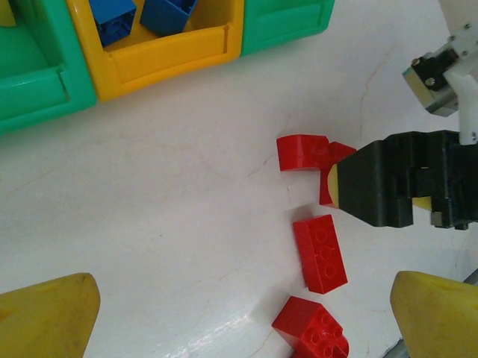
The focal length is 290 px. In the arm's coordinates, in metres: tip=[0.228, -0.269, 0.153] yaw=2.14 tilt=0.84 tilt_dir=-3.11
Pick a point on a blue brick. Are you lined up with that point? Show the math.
Blue brick: pixel (165, 18)
Where the gripper would land if lowered vertically: (149, 268)
Gap right in the image ≈ -0.009 m, ignoring height (the point only appears right of the landing spot because of the viewpoint)
Gap up in the image ≈ 0.179 m
Image right, in the arm's axes = (cos(yaw), sin(yaw)) = (cos(2.14), sin(2.14)) = (-0.539, 0.842)
Image up, in the arm's axes = (-sin(yaw), cos(yaw)) = (-0.842, -0.539)
Move = gap right * image right + gap up * image up = -0.009 * (-0.539, 0.842) + 0.179 * (-0.842, -0.539) = (-0.146, -0.104) m
New position = tip + move = (0.228, -0.269) + (-0.146, -0.104) = (0.082, -0.373) m
Distance to move = sqrt((-0.146)^2 + (-0.104)^2) = 0.179 m
Lined up (within 0.02 m)? 0.179 >= 0.02, so no
